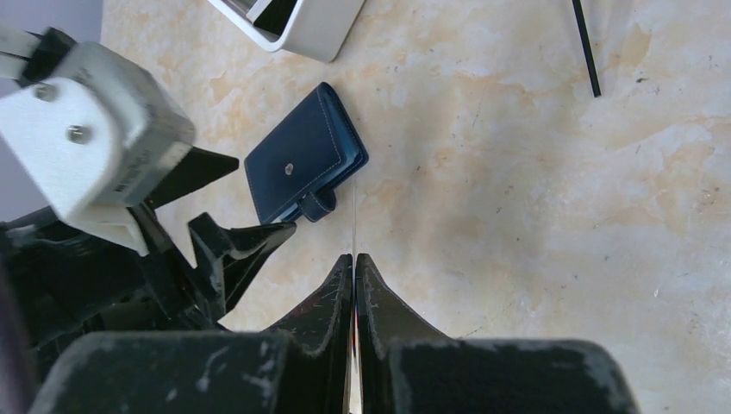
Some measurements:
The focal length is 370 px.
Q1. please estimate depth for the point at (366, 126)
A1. That's 0.280 meters.

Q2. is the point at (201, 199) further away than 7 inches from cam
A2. yes

